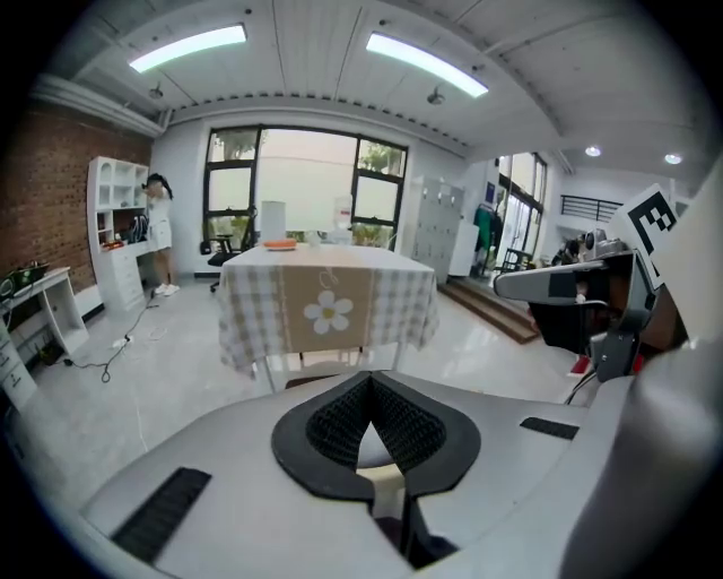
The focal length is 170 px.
> Which has the larger distance to the camera, the spot at x=249, y=208 or the table at x=328, y=304?
a. the table at x=328, y=304
b. the spot at x=249, y=208
b.
> Between the spot at x=469, y=195 and the spot at x=260, y=176, which is further from where the shot was taken?
a. the spot at x=469, y=195
b. the spot at x=260, y=176
a.
> How far from the camera would you say the spot at x=297, y=197 is?
a. 9.92 m
b. 2.56 m
c. 5.04 m
b.
> Could you check which is nearer to the camera, the spot at x=491, y=175 or the spot at x=357, y=262?
a. the spot at x=491, y=175
b. the spot at x=357, y=262
b.
> So how far away from us is the spot at x=417, y=251 in this picture?
a. 5.96 m
b. 2.73 m
b.
